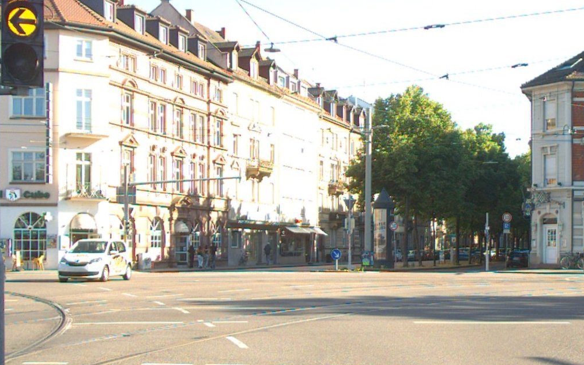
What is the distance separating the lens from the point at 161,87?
67.6 m

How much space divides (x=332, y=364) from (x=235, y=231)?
224ft

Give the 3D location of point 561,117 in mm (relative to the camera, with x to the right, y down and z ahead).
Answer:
(16809, -3925, 57330)

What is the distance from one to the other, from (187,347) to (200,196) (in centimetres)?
6065

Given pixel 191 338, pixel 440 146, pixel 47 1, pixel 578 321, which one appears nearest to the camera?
pixel 47 1

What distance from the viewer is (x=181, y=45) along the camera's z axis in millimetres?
73904

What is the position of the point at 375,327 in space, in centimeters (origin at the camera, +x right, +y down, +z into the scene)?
(138, 230, 1529)

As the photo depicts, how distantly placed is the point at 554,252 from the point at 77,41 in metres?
32.3

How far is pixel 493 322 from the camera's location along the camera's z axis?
16.4 meters

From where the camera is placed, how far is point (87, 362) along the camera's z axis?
10889mm

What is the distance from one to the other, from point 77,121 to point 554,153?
2985cm

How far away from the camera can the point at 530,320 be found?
660 inches

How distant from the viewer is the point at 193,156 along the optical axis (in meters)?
72.0

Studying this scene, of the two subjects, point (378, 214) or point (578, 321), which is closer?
point (578, 321)

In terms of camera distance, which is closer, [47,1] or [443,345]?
[47,1]

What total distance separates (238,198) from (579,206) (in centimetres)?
3196

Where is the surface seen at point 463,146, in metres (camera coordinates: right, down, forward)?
(12.99, -2.61, 69.96)

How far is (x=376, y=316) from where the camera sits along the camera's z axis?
17.5 meters

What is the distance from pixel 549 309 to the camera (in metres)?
19.4

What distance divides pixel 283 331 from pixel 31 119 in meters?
47.4

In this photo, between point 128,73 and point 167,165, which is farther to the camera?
point 167,165

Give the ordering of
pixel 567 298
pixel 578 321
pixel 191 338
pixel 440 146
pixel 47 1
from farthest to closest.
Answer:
pixel 440 146 → pixel 567 298 → pixel 578 321 → pixel 191 338 → pixel 47 1

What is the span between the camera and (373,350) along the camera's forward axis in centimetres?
1240
